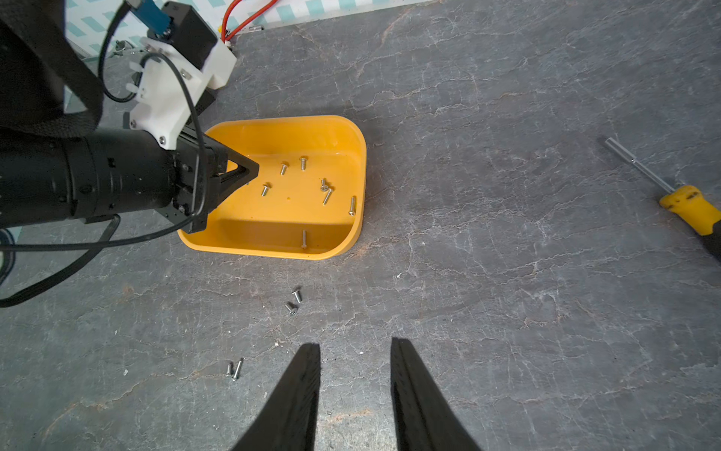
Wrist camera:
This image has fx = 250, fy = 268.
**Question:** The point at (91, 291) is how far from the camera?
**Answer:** 16.2 in

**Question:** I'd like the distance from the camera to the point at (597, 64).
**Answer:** 12.5 in

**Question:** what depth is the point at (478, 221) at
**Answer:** 12.0 in

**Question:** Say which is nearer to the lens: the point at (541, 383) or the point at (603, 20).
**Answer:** the point at (541, 383)

